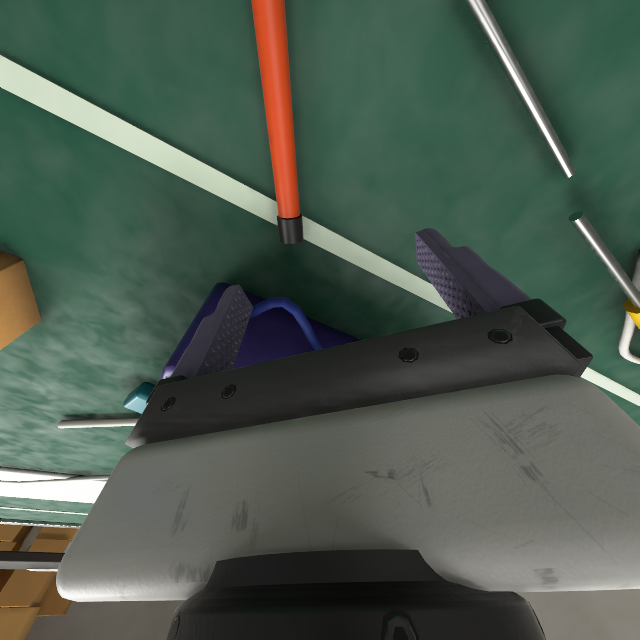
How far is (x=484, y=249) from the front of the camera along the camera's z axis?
0.259 m

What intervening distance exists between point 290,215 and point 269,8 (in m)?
0.116

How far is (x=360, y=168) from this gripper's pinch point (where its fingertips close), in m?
0.124

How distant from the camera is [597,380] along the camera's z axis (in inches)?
16.39

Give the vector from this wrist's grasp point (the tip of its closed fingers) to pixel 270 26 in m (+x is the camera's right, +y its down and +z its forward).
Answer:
(-0.033, -0.148, -0.006)

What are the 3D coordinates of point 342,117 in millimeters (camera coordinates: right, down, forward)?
(18, -160, 186)

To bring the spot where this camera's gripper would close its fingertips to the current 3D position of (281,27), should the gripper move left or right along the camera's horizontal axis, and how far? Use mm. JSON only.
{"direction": "left", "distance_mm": 27}

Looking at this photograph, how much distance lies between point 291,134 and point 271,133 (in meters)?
0.015

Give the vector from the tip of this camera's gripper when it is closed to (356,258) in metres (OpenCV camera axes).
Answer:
(0.037, -0.038, 0.110)

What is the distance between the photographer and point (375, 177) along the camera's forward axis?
8.39 inches

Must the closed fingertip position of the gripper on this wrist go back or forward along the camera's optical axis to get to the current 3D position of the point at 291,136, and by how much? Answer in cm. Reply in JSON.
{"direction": "forward", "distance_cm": 3.0}

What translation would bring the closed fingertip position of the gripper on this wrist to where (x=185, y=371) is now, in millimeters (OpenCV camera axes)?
(-61, 52, -49)

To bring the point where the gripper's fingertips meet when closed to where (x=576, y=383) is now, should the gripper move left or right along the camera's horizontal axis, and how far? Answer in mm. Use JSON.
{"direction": "right", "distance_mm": 43}

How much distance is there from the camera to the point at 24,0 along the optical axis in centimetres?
14.8

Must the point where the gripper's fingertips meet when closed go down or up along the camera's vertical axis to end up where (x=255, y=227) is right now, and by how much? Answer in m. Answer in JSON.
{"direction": "up", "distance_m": 0.064}

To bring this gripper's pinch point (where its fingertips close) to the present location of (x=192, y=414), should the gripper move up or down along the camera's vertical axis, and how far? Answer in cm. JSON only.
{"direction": "down", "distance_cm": 5.6}

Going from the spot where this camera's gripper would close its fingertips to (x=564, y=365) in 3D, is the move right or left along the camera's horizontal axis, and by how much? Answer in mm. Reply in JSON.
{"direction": "right", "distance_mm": 44}

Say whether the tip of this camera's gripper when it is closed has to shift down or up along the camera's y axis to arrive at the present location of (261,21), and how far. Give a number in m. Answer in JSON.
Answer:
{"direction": "up", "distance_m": 0.150}

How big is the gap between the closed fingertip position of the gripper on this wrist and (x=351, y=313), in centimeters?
17.0
